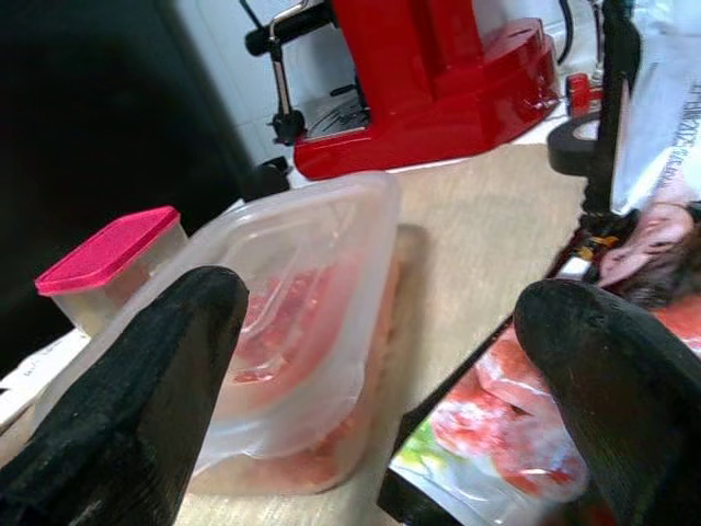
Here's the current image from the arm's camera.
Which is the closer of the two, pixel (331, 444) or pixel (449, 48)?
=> pixel (331, 444)
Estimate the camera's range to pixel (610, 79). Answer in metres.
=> 0.145
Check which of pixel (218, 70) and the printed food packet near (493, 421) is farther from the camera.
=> pixel (218, 70)
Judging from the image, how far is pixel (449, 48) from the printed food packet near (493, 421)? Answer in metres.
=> 0.342
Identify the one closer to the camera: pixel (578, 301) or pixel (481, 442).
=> pixel (578, 301)
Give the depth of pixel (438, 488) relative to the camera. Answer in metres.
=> 0.107
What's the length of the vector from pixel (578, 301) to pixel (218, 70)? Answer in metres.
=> 0.757
